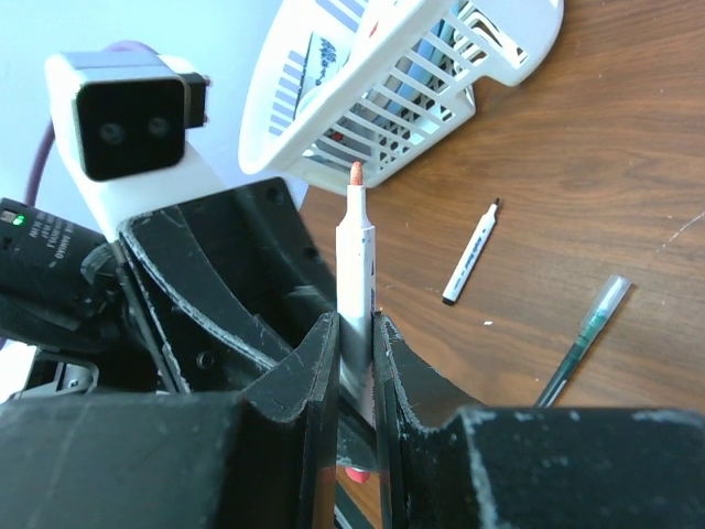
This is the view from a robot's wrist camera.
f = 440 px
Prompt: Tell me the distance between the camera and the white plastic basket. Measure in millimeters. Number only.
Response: 417

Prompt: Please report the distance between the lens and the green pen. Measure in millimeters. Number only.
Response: 300

